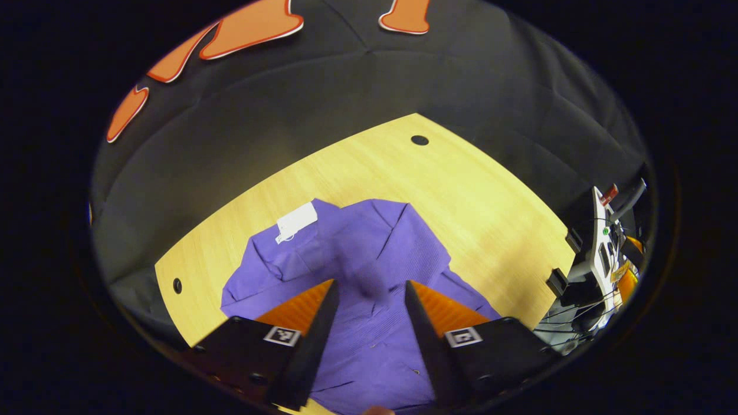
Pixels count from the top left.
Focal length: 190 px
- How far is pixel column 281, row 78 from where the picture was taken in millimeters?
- ~219mm
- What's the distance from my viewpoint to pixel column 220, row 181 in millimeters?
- ~335mm
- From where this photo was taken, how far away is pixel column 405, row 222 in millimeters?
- ~362mm
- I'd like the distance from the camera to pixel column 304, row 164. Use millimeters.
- ~478mm
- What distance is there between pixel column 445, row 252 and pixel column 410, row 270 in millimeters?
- ~72mm
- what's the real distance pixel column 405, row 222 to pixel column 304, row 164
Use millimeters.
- ~319mm
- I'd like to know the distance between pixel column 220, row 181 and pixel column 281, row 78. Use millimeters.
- ~289mm
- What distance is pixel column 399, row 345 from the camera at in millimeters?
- ~230mm
